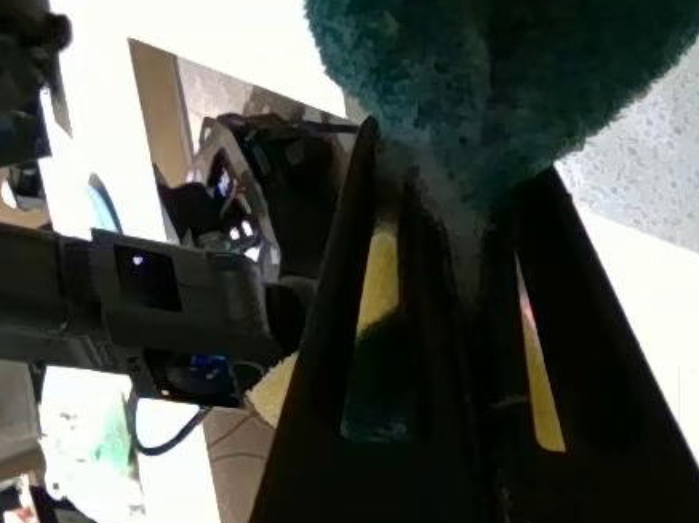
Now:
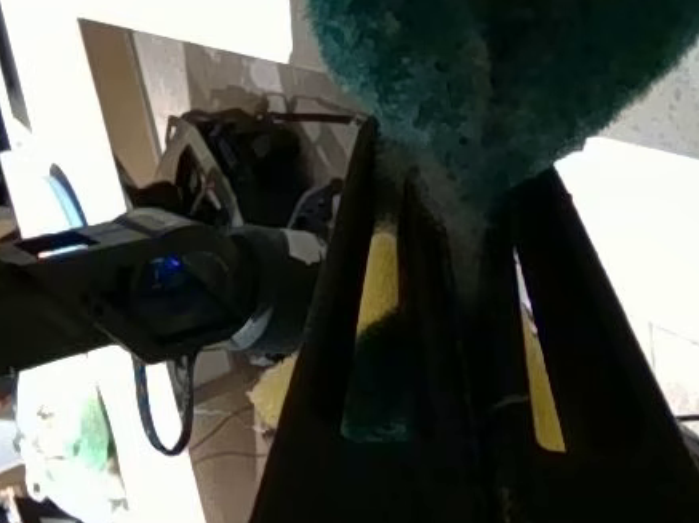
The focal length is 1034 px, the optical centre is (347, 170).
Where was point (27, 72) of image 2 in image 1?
[71, 82]
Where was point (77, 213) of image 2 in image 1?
[114, 224]
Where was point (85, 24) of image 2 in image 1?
[134, 44]
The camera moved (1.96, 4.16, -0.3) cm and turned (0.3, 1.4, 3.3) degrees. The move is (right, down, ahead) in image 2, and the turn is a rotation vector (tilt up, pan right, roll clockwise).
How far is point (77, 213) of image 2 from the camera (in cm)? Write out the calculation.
In image 1: (114, 224)
Lens distortion: small
With the camera's turn undone = (114, 224) rotated by (-0.3, -1.4, -3.3) degrees = (91, 244)
Shift in y = 244 - 213 = 31 px
Pixels from centre = 244 - 170 = 74 px
Depth = (focal length × move down - pixels from centre × move ahead) / shift = (1034 × 4.16 - 74 × (-0.3)) / 31 = (4301.44 - (-22.2)) / 31 = 4323.64 / 31 = 139.5 cm
